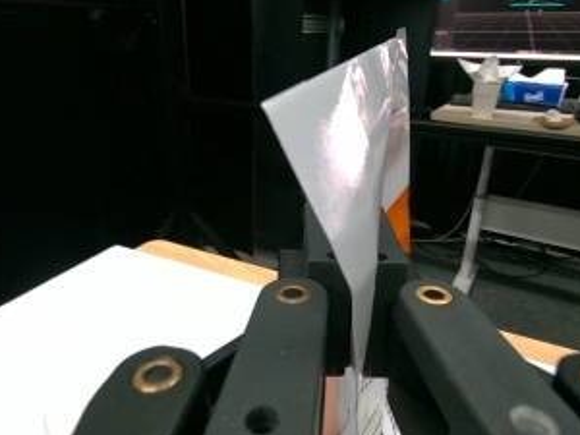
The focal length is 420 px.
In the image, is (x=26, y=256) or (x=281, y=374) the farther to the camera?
(x=26, y=256)

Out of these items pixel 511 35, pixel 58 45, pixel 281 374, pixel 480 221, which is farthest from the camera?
pixel 480 221

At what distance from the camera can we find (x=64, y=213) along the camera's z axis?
1.31m

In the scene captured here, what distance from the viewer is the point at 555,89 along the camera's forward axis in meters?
1.16

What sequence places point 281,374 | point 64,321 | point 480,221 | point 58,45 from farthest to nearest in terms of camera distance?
point 480,221, point 58,45, point 64,321, point 281,374

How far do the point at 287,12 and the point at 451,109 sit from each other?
2.128ft

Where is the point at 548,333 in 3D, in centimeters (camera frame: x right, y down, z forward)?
(90.3, 40.6, 143.7)

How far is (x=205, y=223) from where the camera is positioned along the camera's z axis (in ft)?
5.55

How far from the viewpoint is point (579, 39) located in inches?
49.17

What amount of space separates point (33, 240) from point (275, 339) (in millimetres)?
1395

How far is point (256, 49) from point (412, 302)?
1424 mm

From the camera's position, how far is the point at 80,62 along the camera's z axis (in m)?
1.26

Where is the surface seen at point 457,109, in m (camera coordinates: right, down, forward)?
(0.506, -0.327, 1.248)

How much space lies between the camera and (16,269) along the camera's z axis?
3.981 feet

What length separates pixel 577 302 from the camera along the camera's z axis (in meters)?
1.59

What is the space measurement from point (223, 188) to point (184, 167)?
16.2 cm

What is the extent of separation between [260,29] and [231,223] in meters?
0.71

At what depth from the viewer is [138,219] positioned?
1.56m

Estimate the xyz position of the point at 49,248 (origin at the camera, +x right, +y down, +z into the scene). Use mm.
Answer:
(-726, 93, 1288)

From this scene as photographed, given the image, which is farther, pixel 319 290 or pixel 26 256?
pixel 26 256

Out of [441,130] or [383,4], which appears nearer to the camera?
[441,130]

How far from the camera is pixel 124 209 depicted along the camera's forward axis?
149.4cm

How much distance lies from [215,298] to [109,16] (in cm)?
113.8
